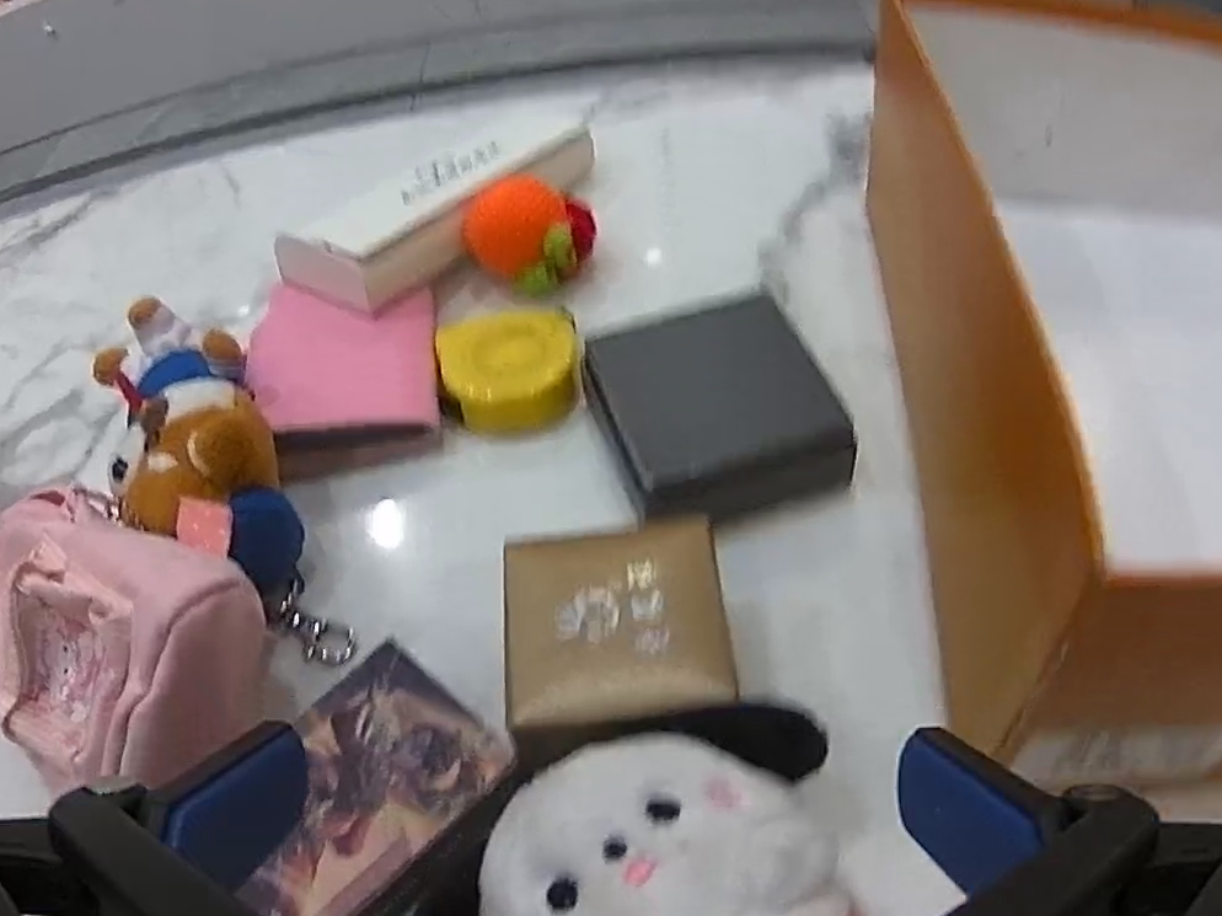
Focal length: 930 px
**The white plush dog at pixel (652,847) remains still. In the picture, must the small box at pixel (719,414) travel down or up to get to it?**
Down.

**For grasp planning: is the width of the small box at pixel (719,414) more than 20 cm? Reply YES or NO.**
NO.

**Seen from the camera, does the small box at pixel (719,414) appear farther or closer than the white plush dog at pixel (652,847)?**
Farther.

